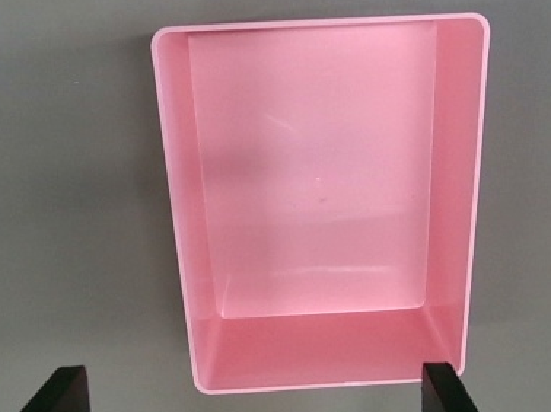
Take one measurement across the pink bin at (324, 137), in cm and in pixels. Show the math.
True span ≈ 32.4 cm
Edge pixels: (319, 21), (337, 385)
Apparent span = √((337 − 319)² + (385 − 21)²) = 364 px
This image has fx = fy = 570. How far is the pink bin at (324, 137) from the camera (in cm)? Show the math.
Depth = focal length × true span / apparent span = 570 × 32.4 / 364 = 50.7 cm
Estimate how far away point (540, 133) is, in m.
0.529
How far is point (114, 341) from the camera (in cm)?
59.6
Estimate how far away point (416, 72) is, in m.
0.505
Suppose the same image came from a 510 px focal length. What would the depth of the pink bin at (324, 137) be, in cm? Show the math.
Depth = focal length × true span / apparent span = 510 × 32.4 / 364 = 45.4 cm
